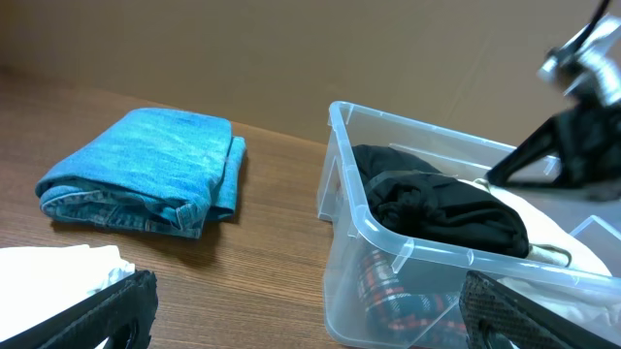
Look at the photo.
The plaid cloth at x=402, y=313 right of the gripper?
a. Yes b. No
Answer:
a
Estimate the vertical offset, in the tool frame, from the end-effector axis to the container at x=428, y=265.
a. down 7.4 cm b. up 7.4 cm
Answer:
a
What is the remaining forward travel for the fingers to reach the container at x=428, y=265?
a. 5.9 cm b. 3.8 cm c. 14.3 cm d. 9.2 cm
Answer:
d
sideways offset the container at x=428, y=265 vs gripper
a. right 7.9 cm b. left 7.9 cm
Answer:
a
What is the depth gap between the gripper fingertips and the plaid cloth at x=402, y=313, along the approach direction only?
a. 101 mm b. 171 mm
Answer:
a
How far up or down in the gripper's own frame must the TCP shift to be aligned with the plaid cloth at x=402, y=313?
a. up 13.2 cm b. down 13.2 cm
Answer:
b
